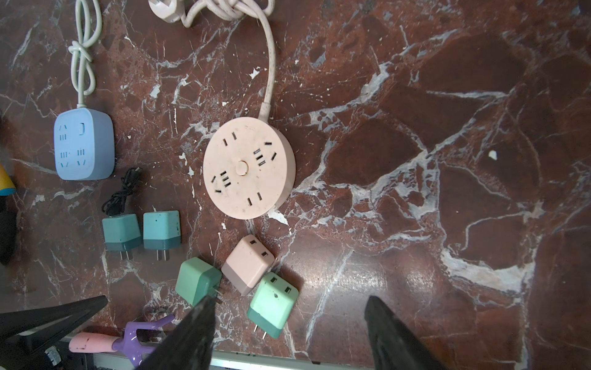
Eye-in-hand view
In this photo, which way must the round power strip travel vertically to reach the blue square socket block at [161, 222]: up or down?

down

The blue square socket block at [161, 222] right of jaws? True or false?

False

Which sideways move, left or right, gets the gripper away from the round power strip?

right

